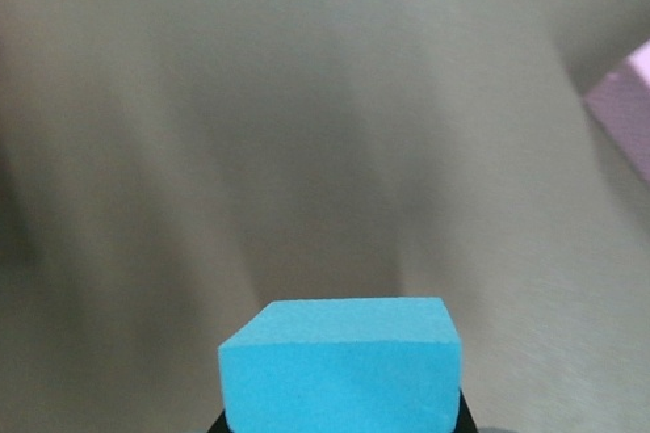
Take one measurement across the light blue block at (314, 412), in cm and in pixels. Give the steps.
True size ~ 5.5 cm
Endpoints: (226, 412), (456, 412)
Size in the image = 456 - 226 = 230 px
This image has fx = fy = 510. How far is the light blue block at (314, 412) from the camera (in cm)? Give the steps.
Distance = focal length * true size / size in the image = 510 * 5.5 / 230 = 12.2 cm
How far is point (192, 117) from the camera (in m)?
0.254
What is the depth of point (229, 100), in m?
0.252
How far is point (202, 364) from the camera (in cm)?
24.9
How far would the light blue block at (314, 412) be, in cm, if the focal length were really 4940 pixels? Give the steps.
Distance = focal length * true size / size in the image = 4940 * 5.5 / 230 = 118.1 cm
